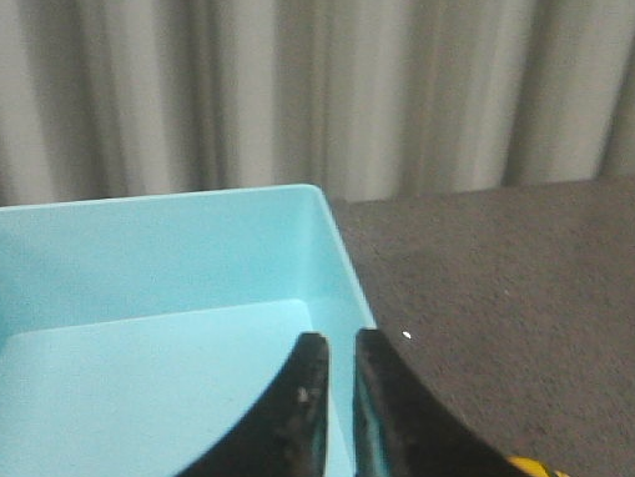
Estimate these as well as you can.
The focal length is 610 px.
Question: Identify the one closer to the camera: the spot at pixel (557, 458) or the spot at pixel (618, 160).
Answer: The spot at pixel (557, 458).

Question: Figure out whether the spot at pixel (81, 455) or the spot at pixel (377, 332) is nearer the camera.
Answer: The spot at pixel (377, 332).

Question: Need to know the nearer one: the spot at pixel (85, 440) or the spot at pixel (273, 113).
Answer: The spot at pixel (85, 440).

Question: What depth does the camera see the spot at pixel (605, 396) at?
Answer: 0.422 m.

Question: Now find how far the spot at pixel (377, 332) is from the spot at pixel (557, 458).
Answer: 0.319 m.

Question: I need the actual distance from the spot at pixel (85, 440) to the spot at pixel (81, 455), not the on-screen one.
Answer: 0.011 m.

